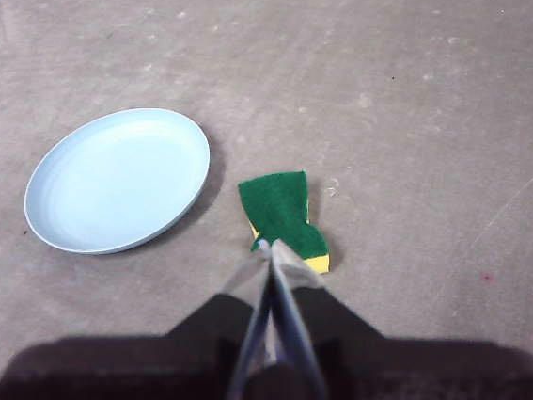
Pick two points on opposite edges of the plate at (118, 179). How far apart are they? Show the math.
Actual span ≈ 20.0 cm
Edges: (34, 232), (202, 131)
Apparent span = √((202 − 34)² + (232 − 131)²) = 196 px
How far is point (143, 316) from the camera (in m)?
0.375
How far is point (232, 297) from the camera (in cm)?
9.4
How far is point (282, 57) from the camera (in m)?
0.593
